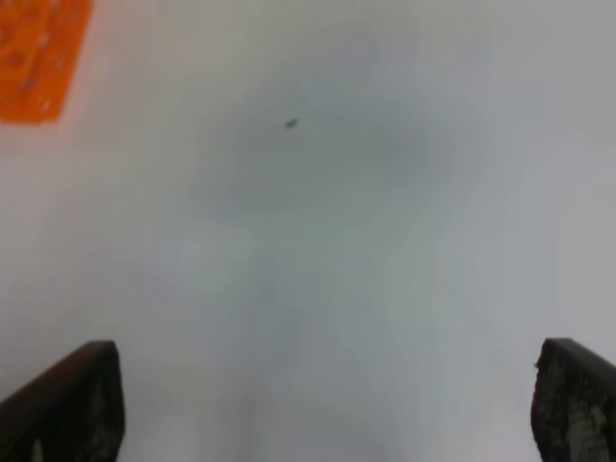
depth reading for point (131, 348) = 0.344 m.
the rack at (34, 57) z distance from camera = 0.363 m.
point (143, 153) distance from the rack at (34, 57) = 0.086 m.
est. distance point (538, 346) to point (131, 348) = 0.235 m.
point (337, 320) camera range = 0.343 m.
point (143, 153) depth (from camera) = 0.395 m.
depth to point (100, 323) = 0.351 m.
